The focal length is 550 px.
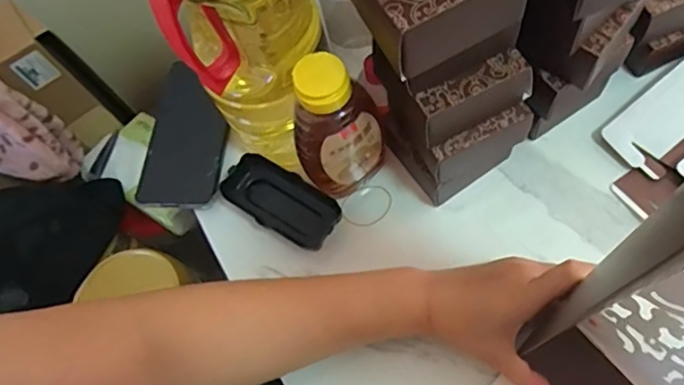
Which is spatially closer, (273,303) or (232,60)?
(273,303)

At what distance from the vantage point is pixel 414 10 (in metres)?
0.304

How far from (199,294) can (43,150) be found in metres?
0.318

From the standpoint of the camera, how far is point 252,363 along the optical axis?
0.390 metres

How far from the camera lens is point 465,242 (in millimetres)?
495

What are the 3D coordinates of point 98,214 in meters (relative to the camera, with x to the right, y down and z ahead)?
(-0.270, 0.025, 0.654)

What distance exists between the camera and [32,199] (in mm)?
615

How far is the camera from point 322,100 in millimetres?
389

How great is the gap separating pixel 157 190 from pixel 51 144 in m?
0.154

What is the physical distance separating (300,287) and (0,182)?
0.412m

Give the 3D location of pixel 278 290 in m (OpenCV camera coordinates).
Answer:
(-0.043, 0.070, 0.399)

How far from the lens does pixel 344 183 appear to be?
48.6cm

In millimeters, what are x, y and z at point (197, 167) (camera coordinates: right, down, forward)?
(-130, -22, 523)

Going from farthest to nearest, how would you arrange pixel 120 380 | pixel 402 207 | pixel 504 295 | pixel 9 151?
pixel 9 151 > pixel 402 207 > pixel 504 295 > pixel 120 380

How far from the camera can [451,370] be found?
43.3 centimetres

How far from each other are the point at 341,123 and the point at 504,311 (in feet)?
0.600

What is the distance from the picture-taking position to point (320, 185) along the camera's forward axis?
0.485 meters

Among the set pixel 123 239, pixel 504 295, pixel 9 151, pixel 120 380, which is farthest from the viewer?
pixel 123 239

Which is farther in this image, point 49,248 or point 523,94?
point 49,248

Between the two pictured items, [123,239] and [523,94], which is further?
[123,239]

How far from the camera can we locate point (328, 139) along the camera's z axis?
1.381 feet

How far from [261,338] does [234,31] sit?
23.4 centimetres

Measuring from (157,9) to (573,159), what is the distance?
0.381 meters
